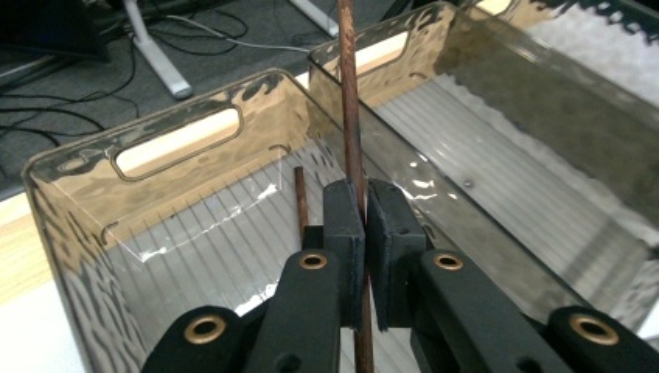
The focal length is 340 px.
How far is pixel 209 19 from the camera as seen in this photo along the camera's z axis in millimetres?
1500

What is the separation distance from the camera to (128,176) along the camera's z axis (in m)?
0.213

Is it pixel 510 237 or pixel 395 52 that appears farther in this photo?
pixel 395 52

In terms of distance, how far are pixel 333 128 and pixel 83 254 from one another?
15.4 centimetres

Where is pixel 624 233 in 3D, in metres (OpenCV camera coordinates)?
(0.233, 0.037, 0.265)

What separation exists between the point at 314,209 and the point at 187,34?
147.6cm

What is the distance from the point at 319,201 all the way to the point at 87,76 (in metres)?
1.386

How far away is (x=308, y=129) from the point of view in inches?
9.41

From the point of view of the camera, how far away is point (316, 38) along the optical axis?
1.506 meters

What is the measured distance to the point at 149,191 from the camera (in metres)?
0.231

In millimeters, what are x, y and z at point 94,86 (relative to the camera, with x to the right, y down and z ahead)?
(-856, -365, 1216)

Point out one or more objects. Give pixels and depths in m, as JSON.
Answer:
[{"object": "chopstick", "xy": [350, 109], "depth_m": 0.120}]

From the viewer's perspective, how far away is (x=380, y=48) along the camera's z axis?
0.943 feet

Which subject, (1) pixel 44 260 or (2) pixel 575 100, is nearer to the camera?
(1) pixel 44 260

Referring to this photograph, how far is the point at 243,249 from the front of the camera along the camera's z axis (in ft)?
0.753

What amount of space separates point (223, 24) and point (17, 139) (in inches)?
34.70

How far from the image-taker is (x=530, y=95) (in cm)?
28.8

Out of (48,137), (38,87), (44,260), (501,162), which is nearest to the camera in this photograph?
(44,260)
